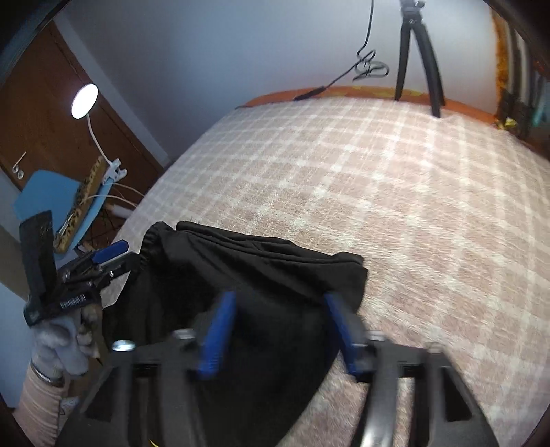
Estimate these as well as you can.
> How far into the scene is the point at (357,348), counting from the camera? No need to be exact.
About 3 inches from the camera.
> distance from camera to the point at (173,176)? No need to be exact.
Depth: 17 inches.
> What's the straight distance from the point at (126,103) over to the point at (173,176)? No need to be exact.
51 inches
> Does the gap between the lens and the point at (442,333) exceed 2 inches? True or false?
true
